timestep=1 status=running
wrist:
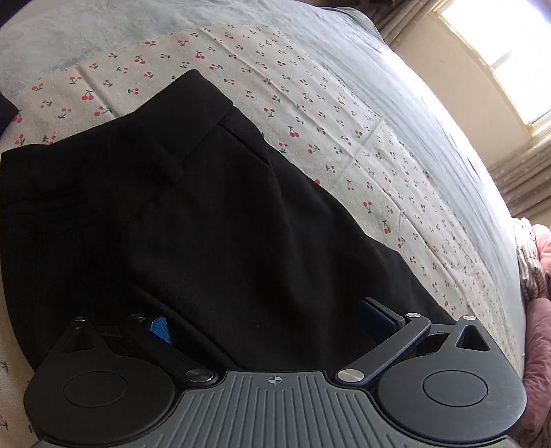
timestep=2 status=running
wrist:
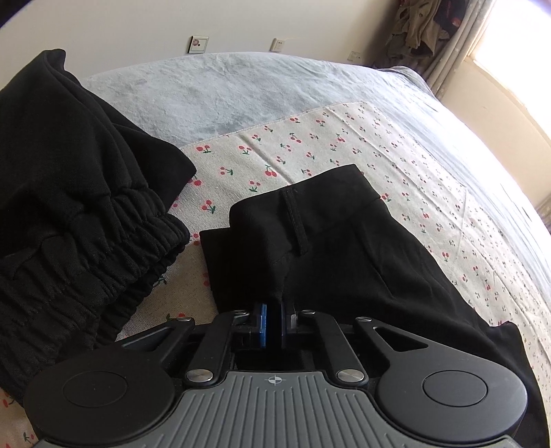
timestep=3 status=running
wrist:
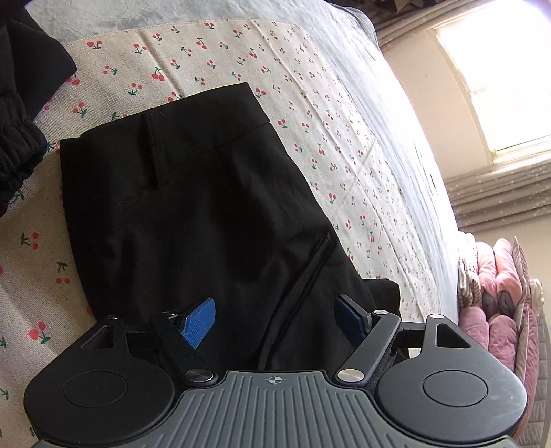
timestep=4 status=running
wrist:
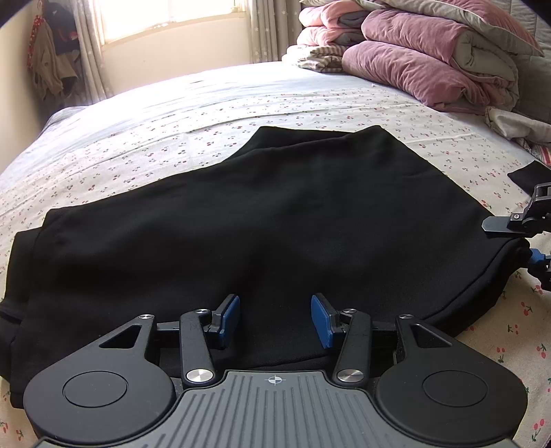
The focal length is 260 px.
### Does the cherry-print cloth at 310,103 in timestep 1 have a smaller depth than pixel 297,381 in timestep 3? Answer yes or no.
no

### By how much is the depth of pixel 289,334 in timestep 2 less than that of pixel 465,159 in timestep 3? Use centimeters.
174.6 centimetres

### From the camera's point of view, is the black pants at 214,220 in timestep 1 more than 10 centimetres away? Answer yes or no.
yes

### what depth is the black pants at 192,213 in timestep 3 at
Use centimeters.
16.3 centimetres

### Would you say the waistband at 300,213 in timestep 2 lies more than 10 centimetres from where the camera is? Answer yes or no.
yes

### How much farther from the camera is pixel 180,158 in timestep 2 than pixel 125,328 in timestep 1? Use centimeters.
10.3 centimetres

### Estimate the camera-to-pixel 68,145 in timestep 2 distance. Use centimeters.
10.7 centimetres

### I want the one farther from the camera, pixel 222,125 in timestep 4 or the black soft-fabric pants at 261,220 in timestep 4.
pixel 222,125 in timestep 4

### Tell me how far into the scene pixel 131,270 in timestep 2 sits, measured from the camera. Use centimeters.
11.0 centimetres

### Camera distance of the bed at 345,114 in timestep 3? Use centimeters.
39.6 centimetres

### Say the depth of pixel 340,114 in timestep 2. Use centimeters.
37.6 centimetres

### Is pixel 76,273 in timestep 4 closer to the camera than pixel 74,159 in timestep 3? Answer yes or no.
no

